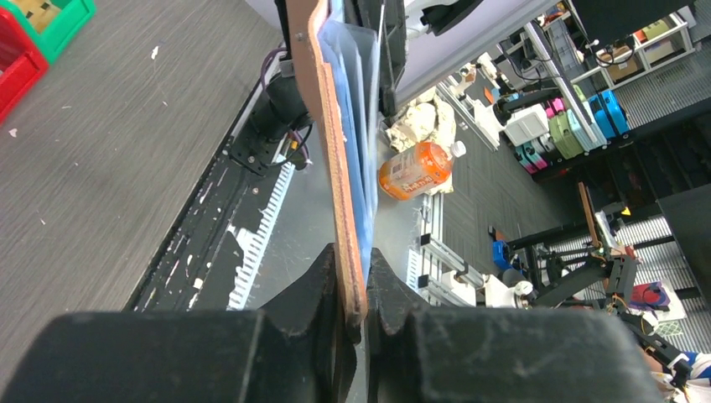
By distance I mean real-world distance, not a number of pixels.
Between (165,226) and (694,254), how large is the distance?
3.923m

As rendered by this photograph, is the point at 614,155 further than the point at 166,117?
Yes

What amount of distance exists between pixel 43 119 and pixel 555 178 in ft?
18.204

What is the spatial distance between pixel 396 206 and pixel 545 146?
436.8 cm

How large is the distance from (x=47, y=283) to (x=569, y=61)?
17.340ft

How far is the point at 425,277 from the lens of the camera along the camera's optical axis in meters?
0.817

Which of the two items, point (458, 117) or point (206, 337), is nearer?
point (206, 337)

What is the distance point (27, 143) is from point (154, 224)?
6.13 inches

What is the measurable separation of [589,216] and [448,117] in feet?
6.986

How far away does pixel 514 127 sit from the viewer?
14.660ft

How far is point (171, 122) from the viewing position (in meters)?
0.531

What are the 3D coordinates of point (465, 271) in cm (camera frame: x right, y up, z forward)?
(28.6, -17.5, 93.8)

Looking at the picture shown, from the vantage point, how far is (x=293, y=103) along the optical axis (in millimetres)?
551

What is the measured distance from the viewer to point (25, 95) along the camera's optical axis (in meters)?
0.414

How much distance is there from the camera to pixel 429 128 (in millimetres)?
952

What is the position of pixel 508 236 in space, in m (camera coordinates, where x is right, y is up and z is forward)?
(1.501, -0.317, 3.538)

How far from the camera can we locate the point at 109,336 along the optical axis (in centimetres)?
3.3

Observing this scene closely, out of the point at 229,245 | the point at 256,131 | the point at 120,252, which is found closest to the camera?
the point at 120,252

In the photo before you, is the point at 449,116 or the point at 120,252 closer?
the point at 120,252

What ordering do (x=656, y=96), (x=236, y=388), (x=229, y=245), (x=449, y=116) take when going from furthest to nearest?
(x=656, y=96) > (x=449, y=116) > (x=229, y=245) > (x=236, y=388)

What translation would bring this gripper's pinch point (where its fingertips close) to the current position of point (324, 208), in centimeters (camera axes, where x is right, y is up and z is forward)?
(-5.7, 0.9, 54.3)

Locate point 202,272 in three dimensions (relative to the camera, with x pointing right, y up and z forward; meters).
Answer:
(-0.205, -0.092, 0.485)

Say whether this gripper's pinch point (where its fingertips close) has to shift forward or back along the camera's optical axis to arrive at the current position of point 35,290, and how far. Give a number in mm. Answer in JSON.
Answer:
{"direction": "forward", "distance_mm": 211}

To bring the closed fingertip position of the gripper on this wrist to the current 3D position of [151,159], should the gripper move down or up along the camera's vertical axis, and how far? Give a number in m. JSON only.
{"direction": "up", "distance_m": 0.078}

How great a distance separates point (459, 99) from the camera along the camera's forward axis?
1.432m

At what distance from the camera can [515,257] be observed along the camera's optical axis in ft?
10.995

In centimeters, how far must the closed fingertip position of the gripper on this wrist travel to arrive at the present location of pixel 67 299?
38.3
